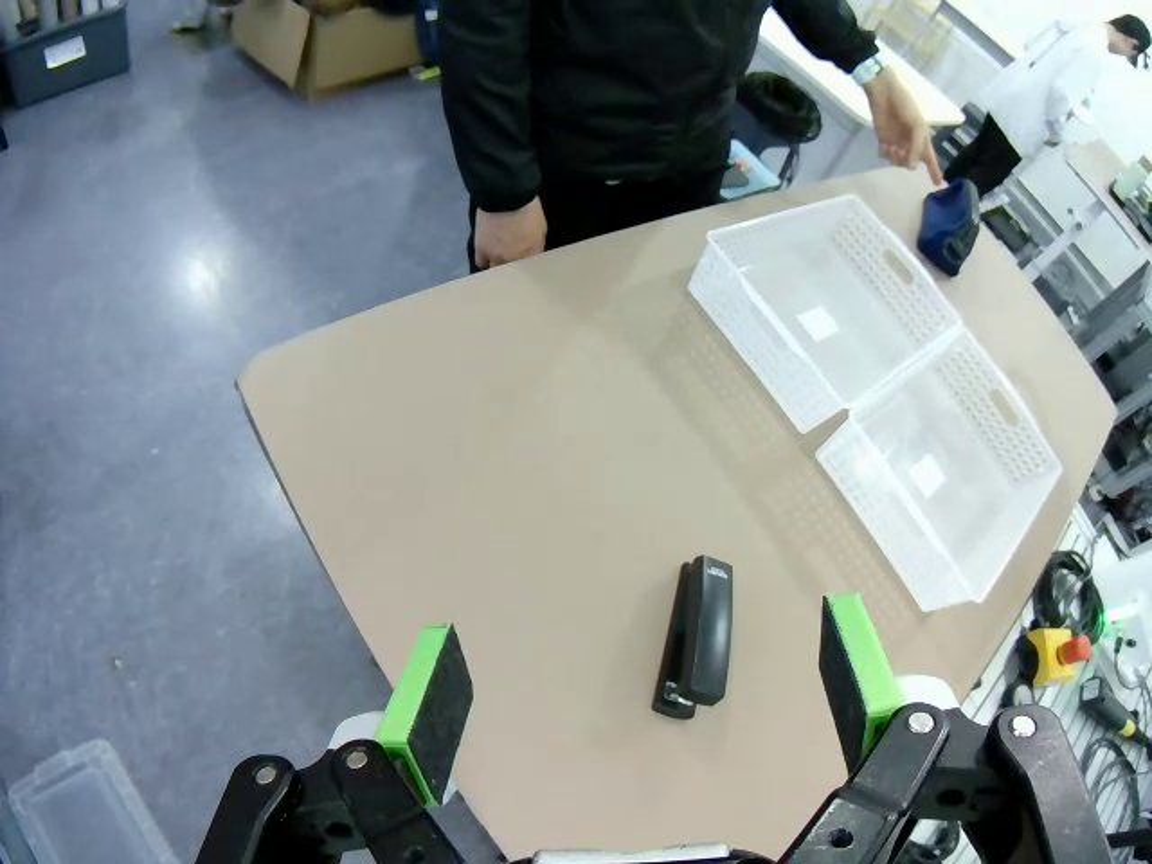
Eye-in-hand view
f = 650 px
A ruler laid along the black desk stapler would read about 121 mm.
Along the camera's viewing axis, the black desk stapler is 419 mm out.
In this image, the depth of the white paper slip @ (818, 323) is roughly 696 mm.
